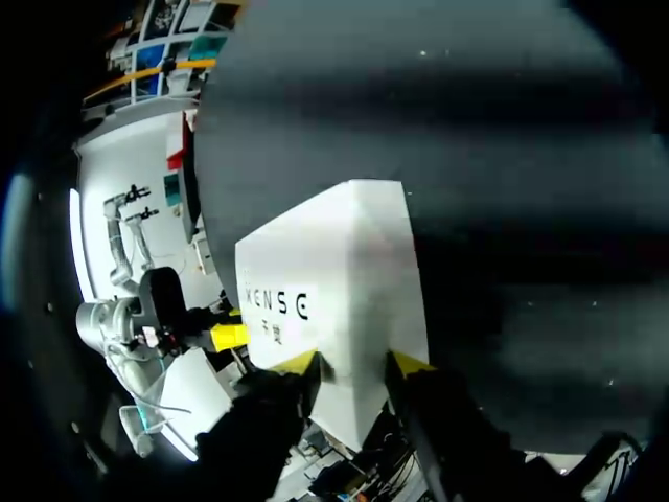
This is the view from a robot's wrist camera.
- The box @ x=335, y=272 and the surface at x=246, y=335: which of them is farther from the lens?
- The surface at x=246, y=335 is the more distant one.
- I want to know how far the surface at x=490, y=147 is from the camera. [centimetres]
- Estimated at 7 centimetres.
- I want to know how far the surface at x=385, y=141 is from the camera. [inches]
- Close to 4 inches.
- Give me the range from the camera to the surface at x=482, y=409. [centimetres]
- I'd say 12 centimetres.
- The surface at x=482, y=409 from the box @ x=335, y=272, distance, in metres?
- approx 0.15 metres
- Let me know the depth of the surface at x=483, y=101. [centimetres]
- About 7 centimetres.
